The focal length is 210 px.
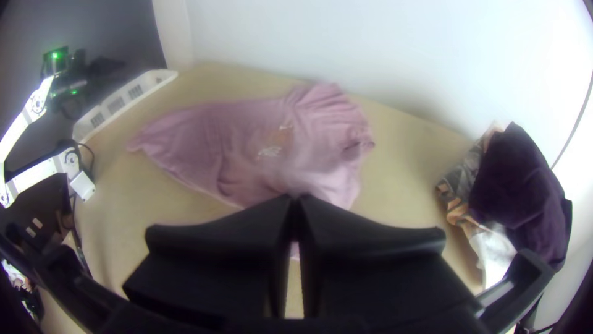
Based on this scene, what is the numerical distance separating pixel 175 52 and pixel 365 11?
4.355 feet

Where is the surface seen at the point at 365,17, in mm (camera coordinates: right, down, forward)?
(204, -374, 533)

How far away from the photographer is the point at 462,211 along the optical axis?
0.251 m

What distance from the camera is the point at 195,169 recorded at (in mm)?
378

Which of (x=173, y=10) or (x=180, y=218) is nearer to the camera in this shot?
(x=180, y=218)

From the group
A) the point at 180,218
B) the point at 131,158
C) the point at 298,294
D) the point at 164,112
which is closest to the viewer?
the point at 298,294

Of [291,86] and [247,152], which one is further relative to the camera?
[291,86]

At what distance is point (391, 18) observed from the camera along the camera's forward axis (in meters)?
0.493

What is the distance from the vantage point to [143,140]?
0.454m

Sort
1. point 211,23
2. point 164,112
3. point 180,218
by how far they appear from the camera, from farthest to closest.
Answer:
1. point 211,23
2. point 164,112
3. point 180,218

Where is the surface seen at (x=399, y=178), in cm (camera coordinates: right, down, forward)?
(19.1, 6.8, 36.0)

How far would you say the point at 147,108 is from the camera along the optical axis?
0.587 m

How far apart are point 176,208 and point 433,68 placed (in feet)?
2.383

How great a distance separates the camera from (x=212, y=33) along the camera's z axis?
3.035 feet

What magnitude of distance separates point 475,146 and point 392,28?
0.400 meters

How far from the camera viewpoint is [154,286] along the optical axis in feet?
0.089

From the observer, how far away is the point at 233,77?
0.707 metres

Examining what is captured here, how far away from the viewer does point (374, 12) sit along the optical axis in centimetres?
51.0

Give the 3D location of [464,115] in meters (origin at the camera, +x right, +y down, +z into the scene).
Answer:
(0.533, -0.082, 0.516)

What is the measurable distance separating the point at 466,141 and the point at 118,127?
1044 millimetres

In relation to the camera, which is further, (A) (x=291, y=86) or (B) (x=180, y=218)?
(A) (x=291, y=86)

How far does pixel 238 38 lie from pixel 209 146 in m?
0.644

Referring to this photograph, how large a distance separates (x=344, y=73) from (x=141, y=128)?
67.8 cm
